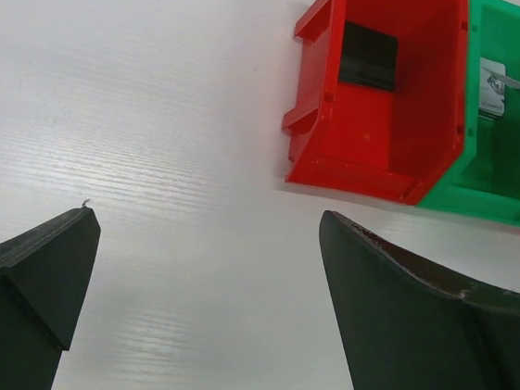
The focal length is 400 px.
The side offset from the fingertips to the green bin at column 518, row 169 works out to 11 inches right.
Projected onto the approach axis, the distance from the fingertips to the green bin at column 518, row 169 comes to 6 inches.
